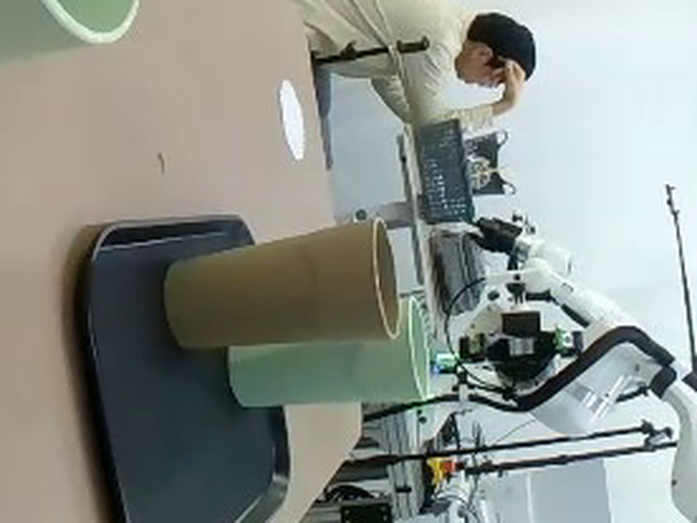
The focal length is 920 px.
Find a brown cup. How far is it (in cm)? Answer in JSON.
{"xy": [327, 284], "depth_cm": 60.2}
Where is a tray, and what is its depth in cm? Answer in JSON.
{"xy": [198, 463], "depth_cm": 66.3}
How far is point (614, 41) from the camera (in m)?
3.479
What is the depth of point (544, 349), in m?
1.108
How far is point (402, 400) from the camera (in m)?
0.730
